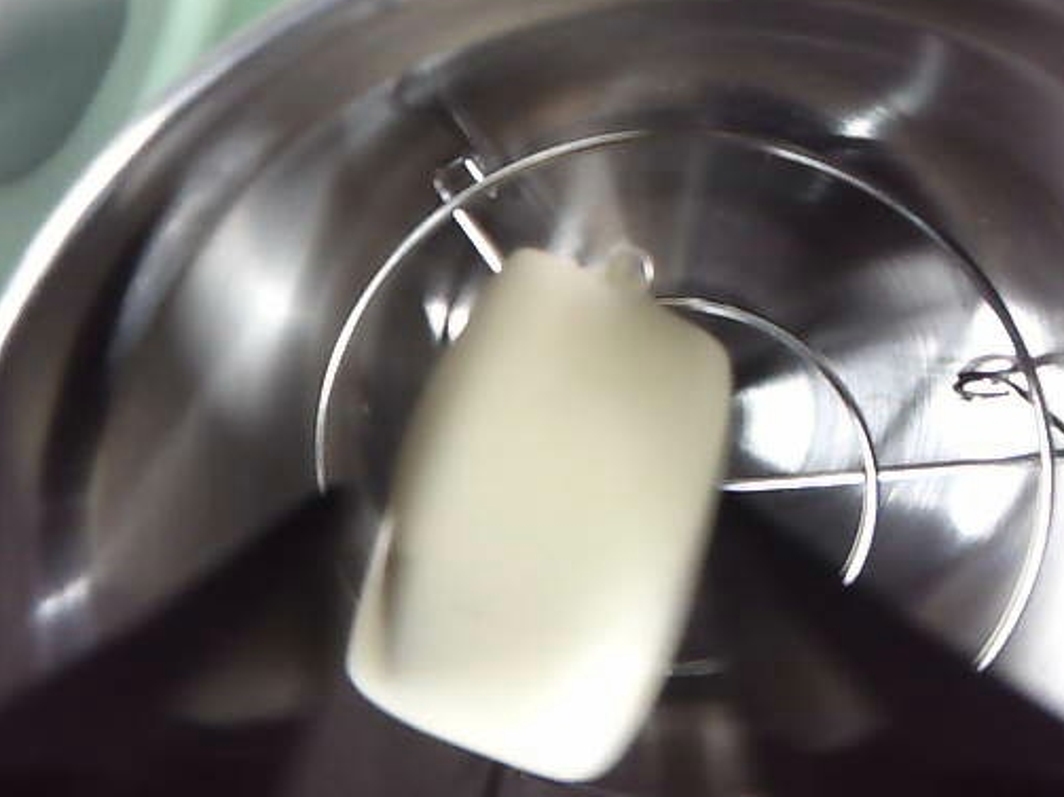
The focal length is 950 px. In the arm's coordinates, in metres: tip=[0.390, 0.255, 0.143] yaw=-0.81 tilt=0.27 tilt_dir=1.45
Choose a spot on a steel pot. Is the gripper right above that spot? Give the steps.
Steel pot: pixel (144, 248)
Spot straight below the gripper: (528, 515)
Offset right in the image ≈ -0.038 m
Offset up in the image ≈ 0.035 m
Image right, in the arm's axes = (cos(yaw), sin(yaw)) = (cos(-0.81), sin(-0.81)) = (0.689, -0.724)
Image up, in the arm's axes = (-sin(yaw), cos(yaw)) = (0.724, 0.689)
Move = offset right × image right + offset up × image up = -0.038 × (0.689, -0.724) + 0.035 × (0.724, 0.689) = (-0.001, 0.052) m
Target = tip + move = (0.390, 0.255) + (-0.001, 0.052) = (0.389, 0.307) m
Length of the move = √((-0.001)² + 0.052²) = 0.052 m
Lined up (within 0.02 m)? 0.052 ≥ 0.02, so no
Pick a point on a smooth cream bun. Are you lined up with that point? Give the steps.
Smooth cream bun: pixel (546, 480)
Spot straight below the gripper: (528, 515)
Offset right in the image ≈ 0.005 m
Offset up in the image ≈ 0.013 m
Image right, in the arm's axes = (cos(yaw), sin(yaw)) = (cos(-0.81), sin(-0.81)) = (0.689, -0.724)
Image up, in the arm's axes = (-sin(yaw), cos(yaw)) = (0.724, 0.689)
Move = offset right × image right + offset up × image up = 0.005 × (0.689, -0.724) + 0.013 × (0.724, 0.689) = (0.013, 0.005) m
Target = tip + move = (0.390, 0.255) + (0.013, 0.005) = (0.403, 0.260) m
Length of the move = √(0.013² + 0.005²) = 0.014 m
Lined up (within 0.02 m)? 0.014 < 0.02, so yes
